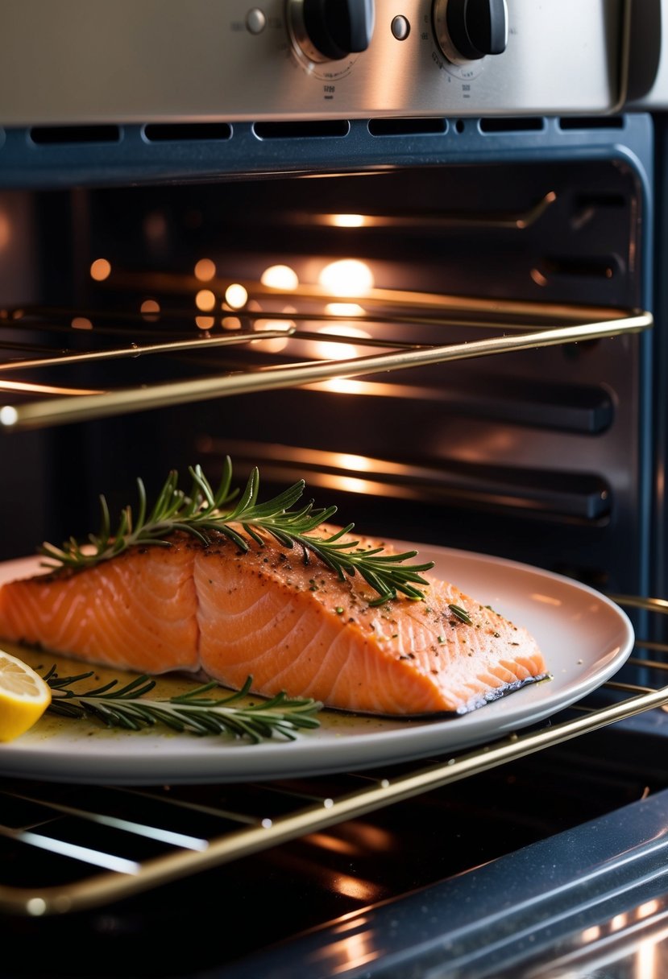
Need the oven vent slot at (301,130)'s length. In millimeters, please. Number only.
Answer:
53
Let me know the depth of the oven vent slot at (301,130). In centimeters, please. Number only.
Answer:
106.7
